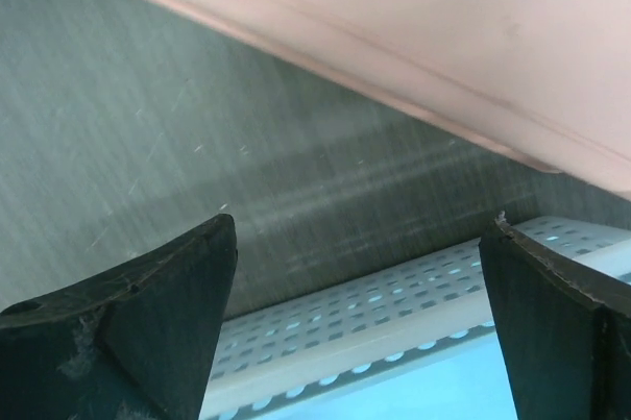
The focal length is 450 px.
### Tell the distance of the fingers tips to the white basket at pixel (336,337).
5.8 cm.

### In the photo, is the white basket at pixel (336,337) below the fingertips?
Yes.

